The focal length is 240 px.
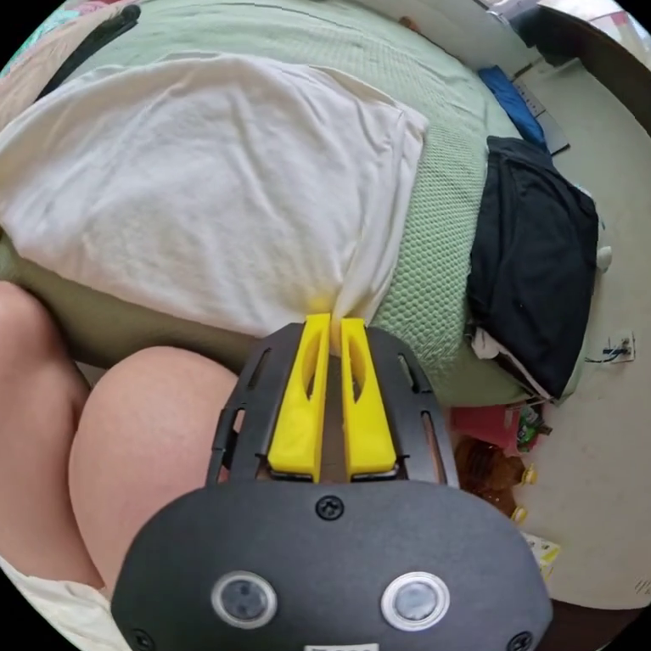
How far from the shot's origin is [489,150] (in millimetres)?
255

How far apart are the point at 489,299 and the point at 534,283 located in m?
0.082

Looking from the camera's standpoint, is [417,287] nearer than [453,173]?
Yes

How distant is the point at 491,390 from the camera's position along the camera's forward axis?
274mm

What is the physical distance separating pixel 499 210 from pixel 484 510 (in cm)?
31.7

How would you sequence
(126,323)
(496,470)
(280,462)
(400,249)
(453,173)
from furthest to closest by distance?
(496,470)
(453,173)
(400,249)
(126,323)
(280,462)

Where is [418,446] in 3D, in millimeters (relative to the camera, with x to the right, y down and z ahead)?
(27, 35, 61)

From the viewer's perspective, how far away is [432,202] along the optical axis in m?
0.211

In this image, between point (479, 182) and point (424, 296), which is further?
point (479, 182)

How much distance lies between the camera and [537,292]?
202mm

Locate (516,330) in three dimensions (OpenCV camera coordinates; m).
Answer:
(0.195, 0.005, 0.195)

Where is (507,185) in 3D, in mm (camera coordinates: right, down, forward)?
(241, -190, 227)

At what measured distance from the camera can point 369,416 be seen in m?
0.071

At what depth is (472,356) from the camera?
0.739 feet

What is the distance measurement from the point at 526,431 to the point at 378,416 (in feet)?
2.977

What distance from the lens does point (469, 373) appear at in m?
0.235

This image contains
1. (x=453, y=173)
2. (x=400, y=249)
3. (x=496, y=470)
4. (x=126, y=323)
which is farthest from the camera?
(x=496, y=470)

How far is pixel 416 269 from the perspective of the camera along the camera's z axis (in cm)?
19.0

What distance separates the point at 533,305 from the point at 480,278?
7.8 centimetres

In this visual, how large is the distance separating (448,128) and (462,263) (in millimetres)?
245

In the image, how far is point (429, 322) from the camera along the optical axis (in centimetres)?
19.6

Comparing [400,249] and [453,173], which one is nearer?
[400,249]

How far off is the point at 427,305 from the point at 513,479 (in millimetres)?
951
